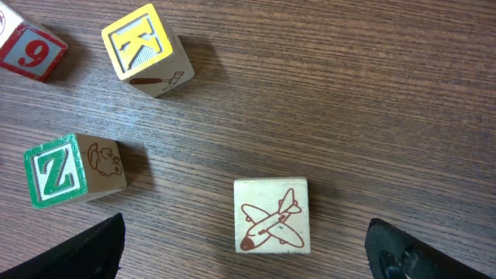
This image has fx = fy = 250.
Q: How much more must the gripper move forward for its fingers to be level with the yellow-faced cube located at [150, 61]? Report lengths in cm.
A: Around 4.8cm forward.
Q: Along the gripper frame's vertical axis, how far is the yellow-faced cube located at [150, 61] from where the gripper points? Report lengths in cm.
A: Go 5.5cm up.
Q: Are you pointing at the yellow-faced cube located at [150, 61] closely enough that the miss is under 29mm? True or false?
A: false
